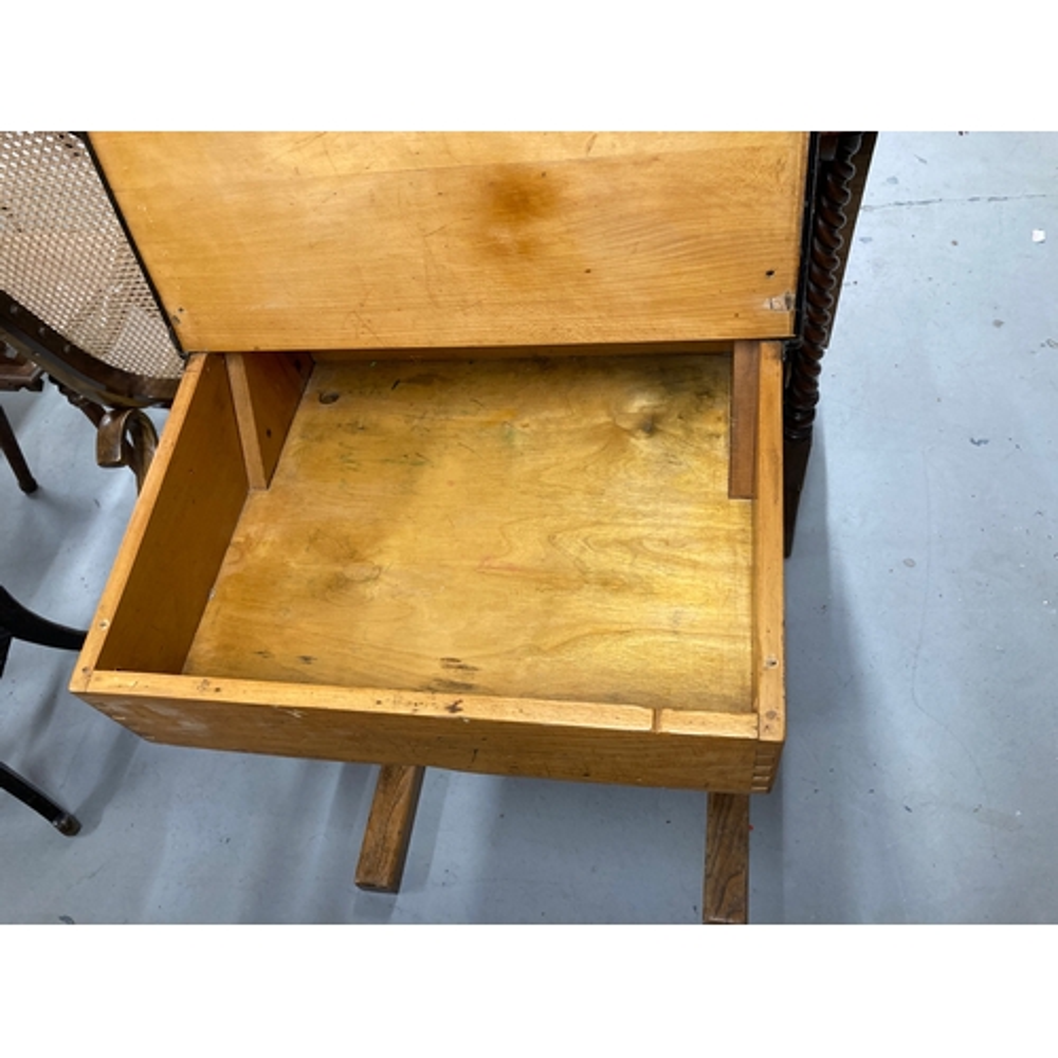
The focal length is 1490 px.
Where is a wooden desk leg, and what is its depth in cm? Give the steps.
Pixel: (390, 828)
Endpoints: (373, 891), (405, 764)
Apparent size = √((405 - 373)² + (891 - 764)²) = 131 px
True size ≈ 14.0 cm
Depth = focal length × true size / apparent size = 1490 × 14.0 / 131 = 159.2 cm
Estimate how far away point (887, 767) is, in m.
1.584
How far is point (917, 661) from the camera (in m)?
1.637
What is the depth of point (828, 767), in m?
1.597
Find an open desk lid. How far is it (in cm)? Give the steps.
Pixel: (466, 235)
Endpoints: (130, 229), (796, 242)
Apparent size = √((796 - 130)² + (242 - 229)²) = 666 px
True size ≈ 57.7 cm
Depth = focal length × true size / apparent size = 1490 × 57.7 / 666 = 129.1 cm
